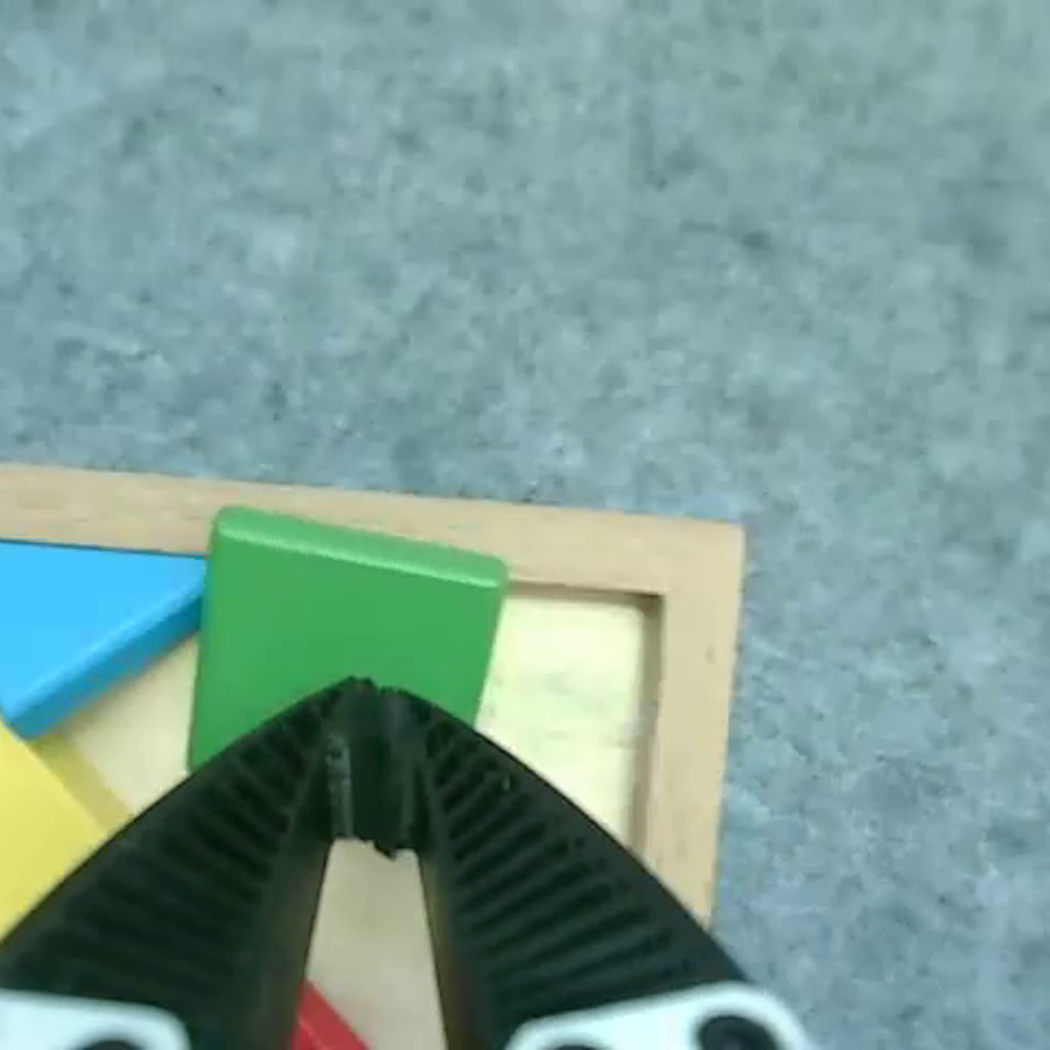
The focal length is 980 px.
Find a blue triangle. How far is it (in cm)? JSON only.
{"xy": [42, 611], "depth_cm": 12.7}
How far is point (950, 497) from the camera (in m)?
0.129
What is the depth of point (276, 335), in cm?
13.3
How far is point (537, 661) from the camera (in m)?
0.132
